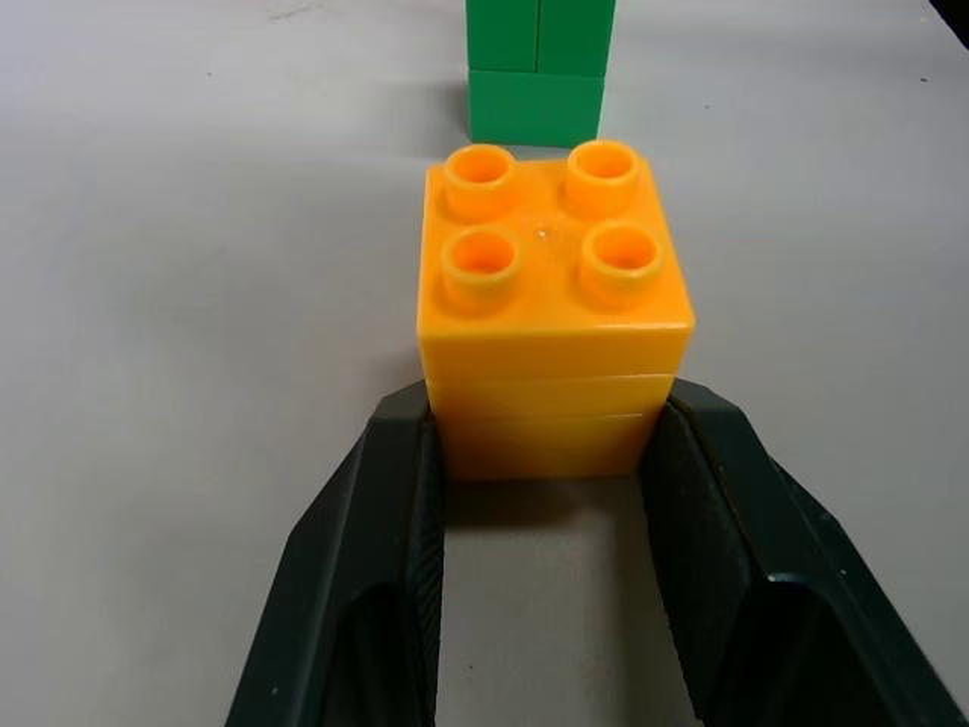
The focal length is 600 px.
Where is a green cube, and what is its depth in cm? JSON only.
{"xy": [541, 68], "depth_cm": 14.1}
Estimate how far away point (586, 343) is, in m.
0.073
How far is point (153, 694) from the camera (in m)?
0.084
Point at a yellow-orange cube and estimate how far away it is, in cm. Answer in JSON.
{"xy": [553, 303], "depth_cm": 7.4}
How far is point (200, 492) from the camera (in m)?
0.102
